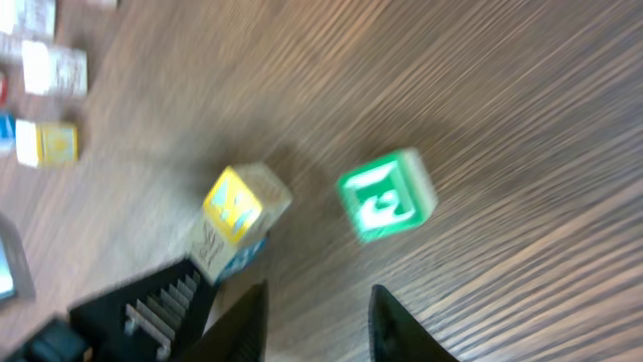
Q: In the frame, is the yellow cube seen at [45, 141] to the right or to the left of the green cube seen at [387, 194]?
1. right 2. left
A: 2. left
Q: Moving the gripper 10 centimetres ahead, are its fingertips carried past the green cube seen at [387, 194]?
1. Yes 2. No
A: 1. Yes
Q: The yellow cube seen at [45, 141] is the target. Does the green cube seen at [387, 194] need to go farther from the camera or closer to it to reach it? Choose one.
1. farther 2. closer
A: 1. farther
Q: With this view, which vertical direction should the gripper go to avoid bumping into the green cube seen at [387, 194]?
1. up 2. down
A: 2. down
